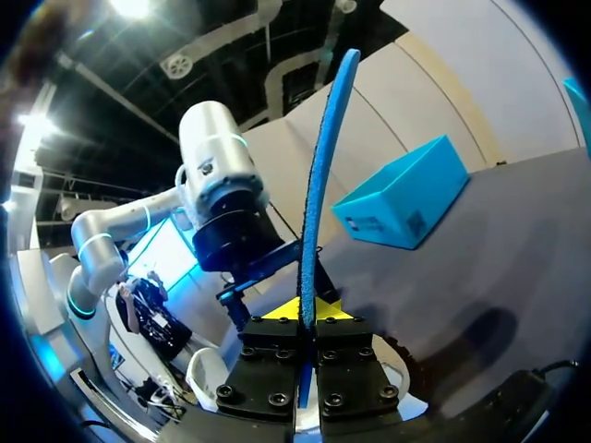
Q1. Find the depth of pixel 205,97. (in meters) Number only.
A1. 3.10

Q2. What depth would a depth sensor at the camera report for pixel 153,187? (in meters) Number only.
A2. 3.99

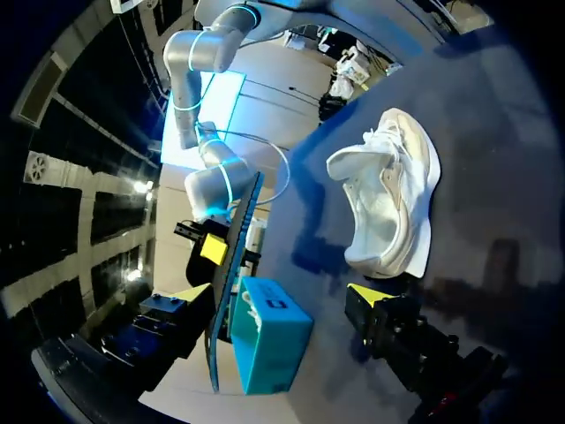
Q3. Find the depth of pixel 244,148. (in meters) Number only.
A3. 2.10

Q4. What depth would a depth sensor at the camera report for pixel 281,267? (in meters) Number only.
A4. 0.72

